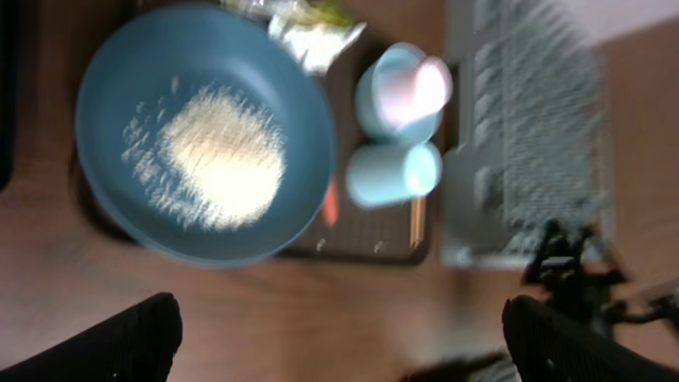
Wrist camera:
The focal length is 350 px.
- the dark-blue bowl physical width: 201mm
